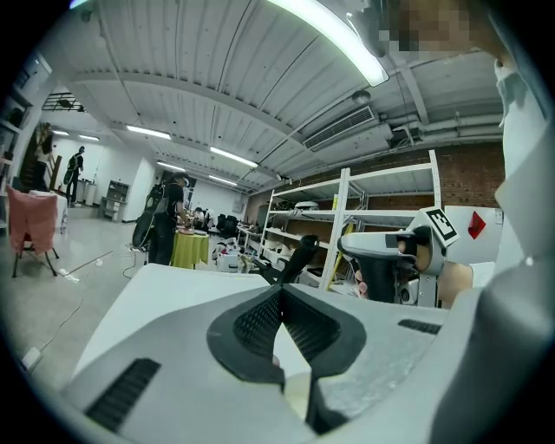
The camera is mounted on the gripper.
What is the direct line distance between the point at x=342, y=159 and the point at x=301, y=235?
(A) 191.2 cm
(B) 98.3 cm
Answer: (A)
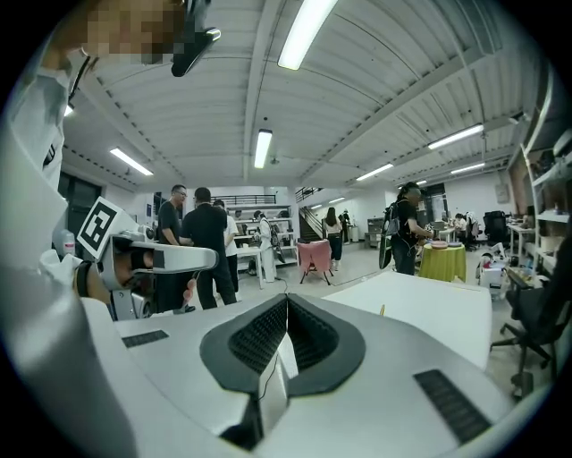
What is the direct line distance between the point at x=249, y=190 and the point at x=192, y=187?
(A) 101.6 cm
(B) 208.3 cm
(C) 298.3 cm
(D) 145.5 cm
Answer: (B)
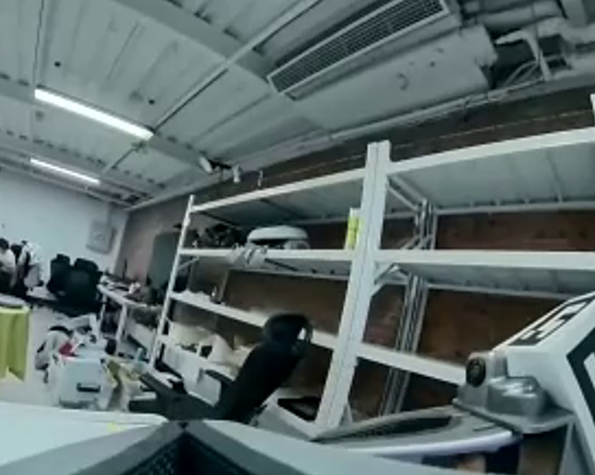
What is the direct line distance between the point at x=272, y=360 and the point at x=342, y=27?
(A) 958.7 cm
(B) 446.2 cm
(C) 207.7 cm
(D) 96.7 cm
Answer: (C)
